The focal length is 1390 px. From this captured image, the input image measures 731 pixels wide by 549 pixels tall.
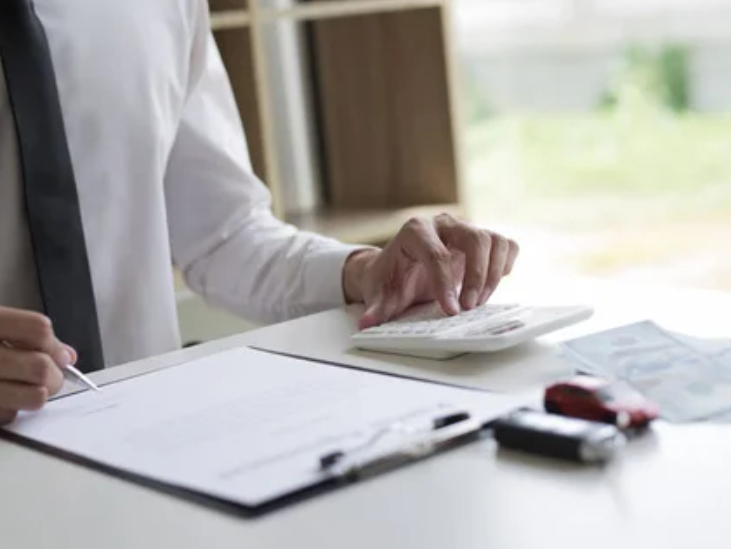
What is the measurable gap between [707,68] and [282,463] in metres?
2.63

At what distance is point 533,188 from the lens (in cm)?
373

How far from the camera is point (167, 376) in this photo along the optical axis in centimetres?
115

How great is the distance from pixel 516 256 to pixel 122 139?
50cm

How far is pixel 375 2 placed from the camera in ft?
8.46

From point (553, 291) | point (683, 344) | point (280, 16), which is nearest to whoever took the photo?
point (683, 344)

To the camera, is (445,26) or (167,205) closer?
(167,205)

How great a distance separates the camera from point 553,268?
3658mm

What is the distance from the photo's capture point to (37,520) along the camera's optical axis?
84 cm

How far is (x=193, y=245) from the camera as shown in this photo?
173 centimetres

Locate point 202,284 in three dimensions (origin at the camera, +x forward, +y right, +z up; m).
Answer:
(1.74, -0.21, -0.01)

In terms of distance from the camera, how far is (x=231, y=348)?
4.08 feet

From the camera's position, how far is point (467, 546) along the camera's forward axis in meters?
0.74

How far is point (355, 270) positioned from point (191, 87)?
0.43m

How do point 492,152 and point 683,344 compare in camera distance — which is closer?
point 683,344

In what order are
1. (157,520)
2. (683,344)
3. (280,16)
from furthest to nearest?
(280,16), (683,344), (157,520)

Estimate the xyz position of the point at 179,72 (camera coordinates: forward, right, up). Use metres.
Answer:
(1.68, -0.23, 0.25)

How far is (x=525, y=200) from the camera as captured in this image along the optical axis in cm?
377

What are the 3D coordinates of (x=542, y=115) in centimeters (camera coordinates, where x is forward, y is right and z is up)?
(365, 46, 42)

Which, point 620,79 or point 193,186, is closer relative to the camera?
point 193,186

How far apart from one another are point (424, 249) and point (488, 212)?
260 cm

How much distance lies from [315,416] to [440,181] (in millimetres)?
1854
